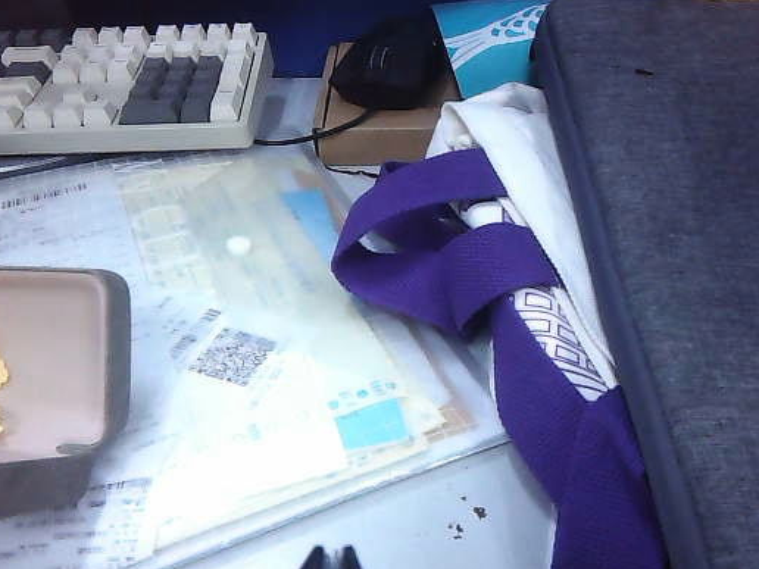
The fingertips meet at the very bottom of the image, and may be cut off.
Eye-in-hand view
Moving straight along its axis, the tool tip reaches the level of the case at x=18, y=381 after 5 in.
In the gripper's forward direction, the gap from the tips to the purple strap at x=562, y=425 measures 5 in.
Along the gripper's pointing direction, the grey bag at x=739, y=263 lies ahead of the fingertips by 6 in.
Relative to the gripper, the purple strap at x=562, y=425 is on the right.
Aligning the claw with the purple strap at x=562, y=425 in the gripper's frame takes 3 in right and 3 in down.
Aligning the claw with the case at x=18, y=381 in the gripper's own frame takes 5 in left and 3 in down.
